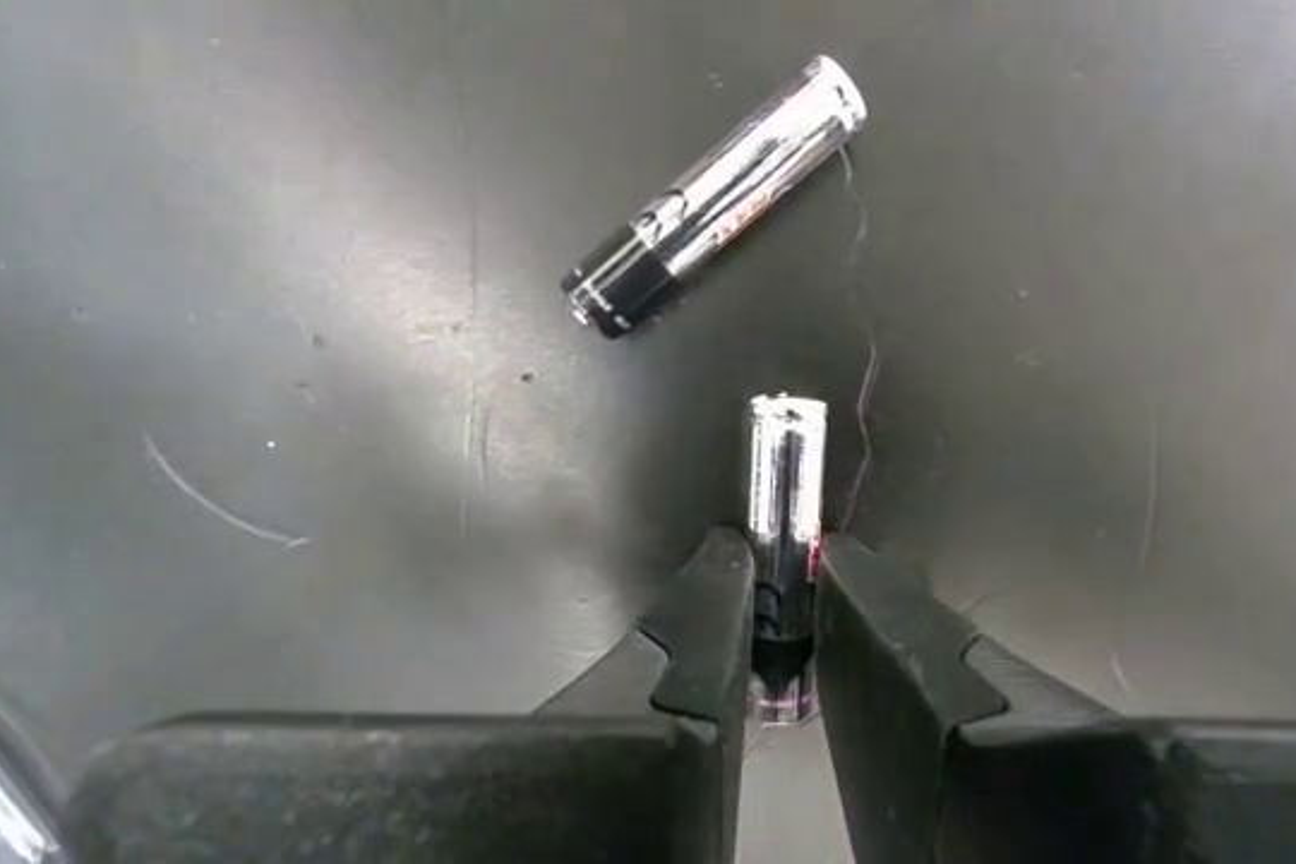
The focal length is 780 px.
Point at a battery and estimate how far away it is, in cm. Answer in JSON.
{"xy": [795, 130], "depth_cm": 9.6}
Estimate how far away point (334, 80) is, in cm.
10.1
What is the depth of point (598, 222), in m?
0.104
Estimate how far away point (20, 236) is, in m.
0.103
